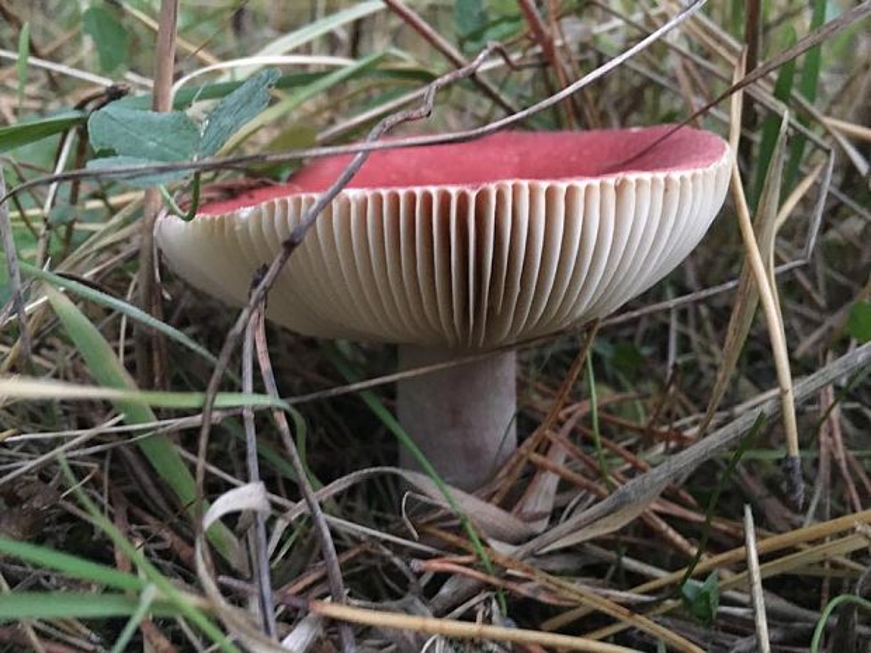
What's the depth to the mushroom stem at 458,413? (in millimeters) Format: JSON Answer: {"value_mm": 236}
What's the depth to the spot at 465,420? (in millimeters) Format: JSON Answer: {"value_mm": 236}
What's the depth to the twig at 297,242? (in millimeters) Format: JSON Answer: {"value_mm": 172}
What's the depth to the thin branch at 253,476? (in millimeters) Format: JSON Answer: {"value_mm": 172}
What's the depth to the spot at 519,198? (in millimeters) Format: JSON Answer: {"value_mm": 177}
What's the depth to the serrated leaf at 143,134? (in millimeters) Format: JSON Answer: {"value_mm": 188}
